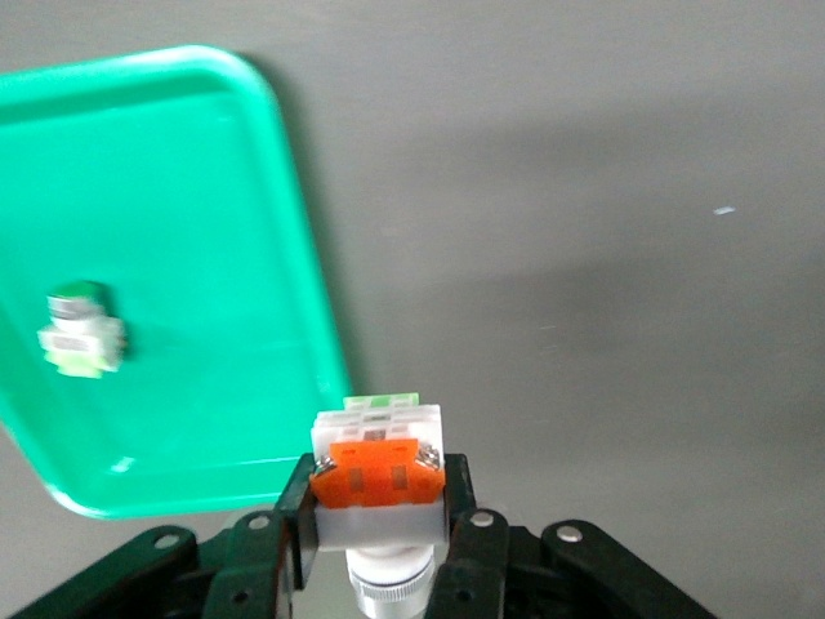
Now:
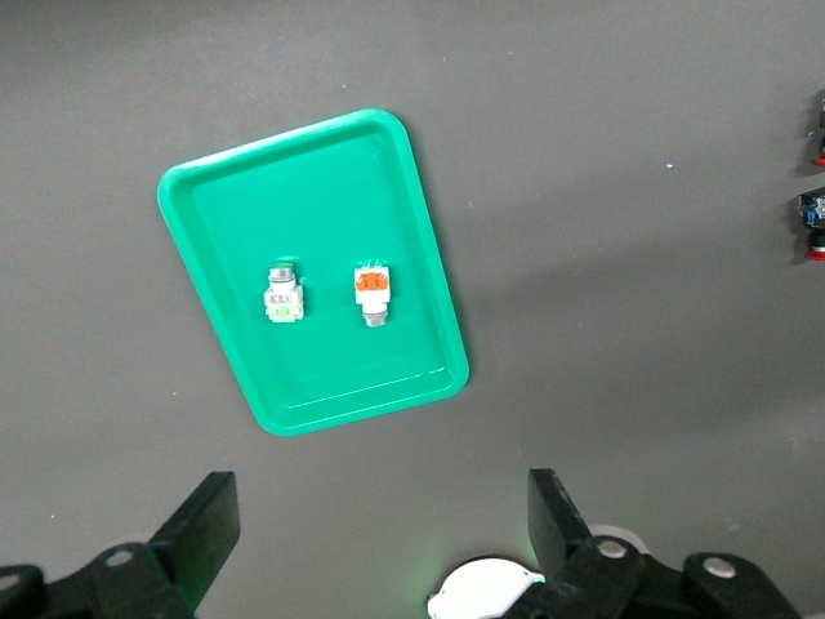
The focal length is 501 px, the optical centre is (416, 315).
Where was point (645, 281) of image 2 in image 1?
[646, 376]
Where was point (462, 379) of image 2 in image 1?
hidden
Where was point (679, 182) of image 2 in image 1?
[732, 240]
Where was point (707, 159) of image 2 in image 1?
[785, 208]
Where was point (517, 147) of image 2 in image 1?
[472, 148]
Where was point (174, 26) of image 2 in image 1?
out of view
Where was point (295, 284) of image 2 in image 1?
[101, 319]
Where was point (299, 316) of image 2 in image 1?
[110, 368]
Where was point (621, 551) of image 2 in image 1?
on the gripper
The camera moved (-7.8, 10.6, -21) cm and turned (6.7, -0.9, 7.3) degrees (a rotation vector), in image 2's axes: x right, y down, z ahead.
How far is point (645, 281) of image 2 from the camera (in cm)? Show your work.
Match in image 1: (646, 376)
Lens distortion: small
Corrected for the turn = (646, 376) rotated by (-6.7, 0.9, -7.3) degrees = (670, 406)
Parallax in y = 406 - 281 = 125 px
Pixels from centre = 406 - 315 = 91 px
Depth = (focal length * move down - pixels from centre * move ahead) / parallax = (501 * 10.6 - 91 * (-21)) / 125 = (5310.6 - (-1911)) / 125 = 7221.6 / 125 = 57.8 cm
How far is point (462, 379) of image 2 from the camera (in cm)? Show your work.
Match in image 1: hidden, so can't triangulate
Estimated depth: about 59.3 cm
